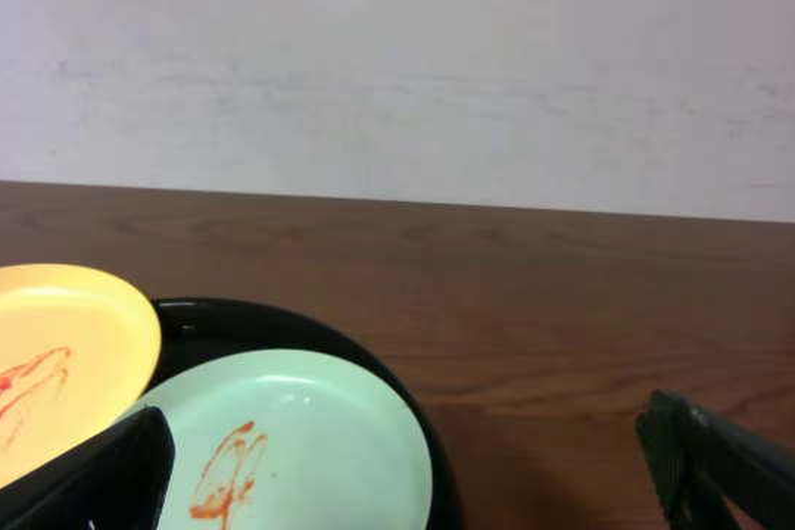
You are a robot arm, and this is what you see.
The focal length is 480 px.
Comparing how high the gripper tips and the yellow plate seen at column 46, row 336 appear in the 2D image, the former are lower.
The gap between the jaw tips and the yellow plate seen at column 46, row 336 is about 330 mm.
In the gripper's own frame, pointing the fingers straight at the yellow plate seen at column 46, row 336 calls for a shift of 239 mm to the left and 109 mm down.
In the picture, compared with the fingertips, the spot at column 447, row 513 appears lower.
